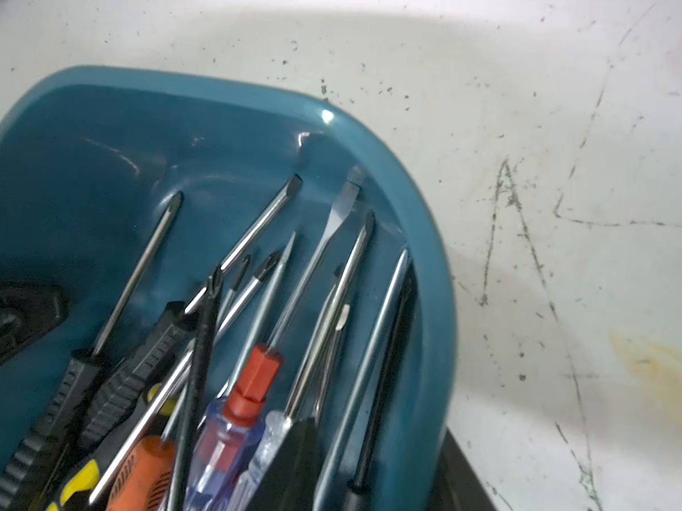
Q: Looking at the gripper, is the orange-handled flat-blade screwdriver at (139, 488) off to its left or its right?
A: The answer is left.
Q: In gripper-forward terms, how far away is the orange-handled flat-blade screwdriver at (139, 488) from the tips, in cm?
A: 1.9 cm from the fingertips.
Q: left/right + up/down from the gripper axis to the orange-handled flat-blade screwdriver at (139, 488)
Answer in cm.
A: The gripper should go 8.1 cm to the left and 5.2 cm down.
